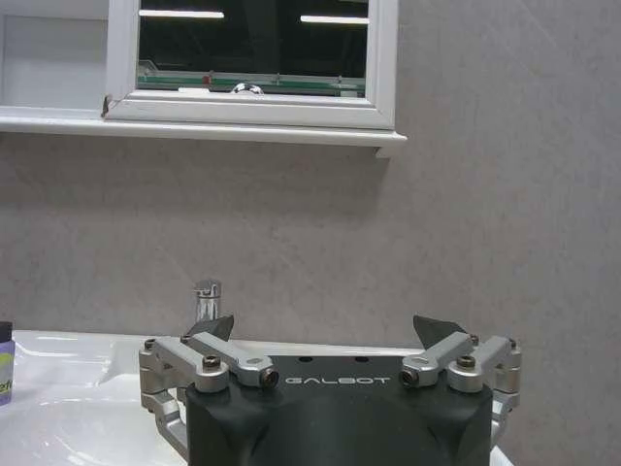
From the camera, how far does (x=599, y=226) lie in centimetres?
71.5

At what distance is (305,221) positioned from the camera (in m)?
0.719

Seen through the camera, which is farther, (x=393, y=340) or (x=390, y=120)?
(x=393, y=340)

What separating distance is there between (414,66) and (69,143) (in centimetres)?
68.0

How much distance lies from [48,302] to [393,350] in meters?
0.669

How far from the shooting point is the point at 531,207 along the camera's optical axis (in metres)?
0.716

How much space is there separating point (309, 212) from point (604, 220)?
0.567 metres

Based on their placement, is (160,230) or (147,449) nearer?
(147,449)

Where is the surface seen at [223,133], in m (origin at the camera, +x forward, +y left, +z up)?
(0.612, 0.133, 0.165)

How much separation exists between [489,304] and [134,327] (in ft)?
2.236

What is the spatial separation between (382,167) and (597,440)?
2.178ft

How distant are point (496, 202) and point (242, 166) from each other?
48.9cm

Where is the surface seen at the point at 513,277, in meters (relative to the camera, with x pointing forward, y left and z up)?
(0.717, -0.398, -0.080)

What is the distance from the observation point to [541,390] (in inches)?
28.24

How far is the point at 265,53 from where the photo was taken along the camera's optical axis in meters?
0.644

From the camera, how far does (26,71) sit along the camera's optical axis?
0.716 m

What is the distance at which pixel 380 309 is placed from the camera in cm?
71.9

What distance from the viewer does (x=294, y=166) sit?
0.719 metres

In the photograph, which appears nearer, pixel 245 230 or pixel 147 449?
pixel 147 449

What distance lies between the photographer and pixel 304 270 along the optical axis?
71.9 centimetres

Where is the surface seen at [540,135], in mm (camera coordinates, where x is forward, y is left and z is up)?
(716, -451, 192)
